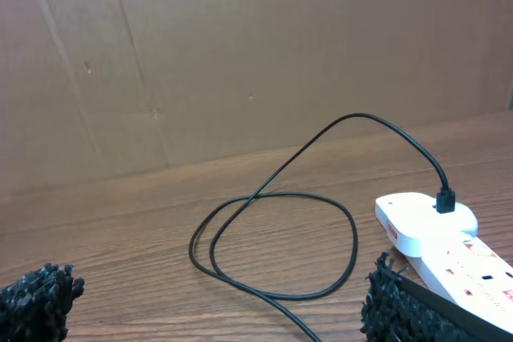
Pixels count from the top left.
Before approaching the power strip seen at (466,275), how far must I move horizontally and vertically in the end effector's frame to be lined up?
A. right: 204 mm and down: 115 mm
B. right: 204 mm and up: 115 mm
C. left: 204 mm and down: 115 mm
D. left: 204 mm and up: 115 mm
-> A
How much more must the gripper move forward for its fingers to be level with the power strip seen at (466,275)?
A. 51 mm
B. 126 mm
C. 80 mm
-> B
